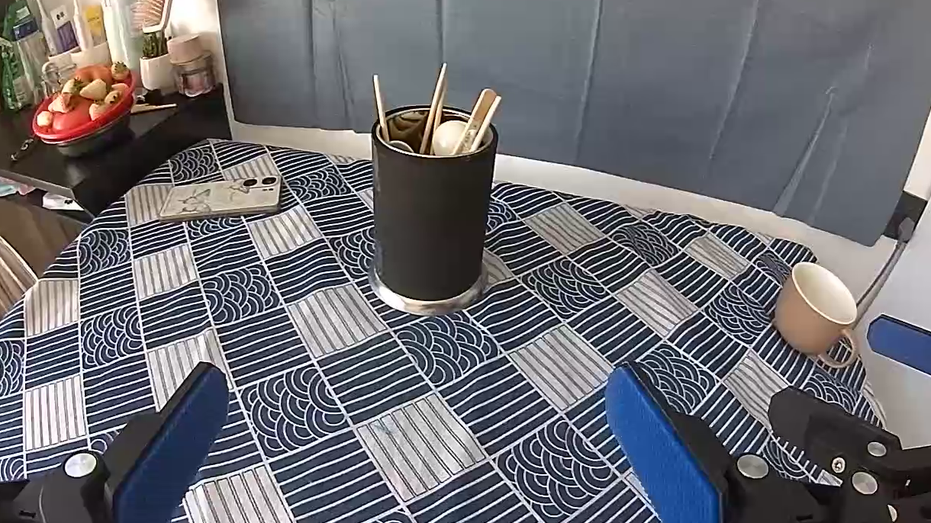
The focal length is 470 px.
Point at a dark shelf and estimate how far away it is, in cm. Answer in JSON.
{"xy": [56, 155], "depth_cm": 56.4}
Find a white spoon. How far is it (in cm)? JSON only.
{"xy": [451, 135], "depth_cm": 41.3}
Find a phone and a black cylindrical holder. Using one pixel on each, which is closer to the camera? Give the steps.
Phone: pixel (221, 199), depth ≈ 56.8 cm
Black cylindrical holder: pixel (433, 210), depth ≈ 37.7 cm
Depths: 37.7 < 56.8
Closer: black cylindrical holder
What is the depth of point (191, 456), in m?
0.09
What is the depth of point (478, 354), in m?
0.40
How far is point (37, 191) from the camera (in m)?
0.70
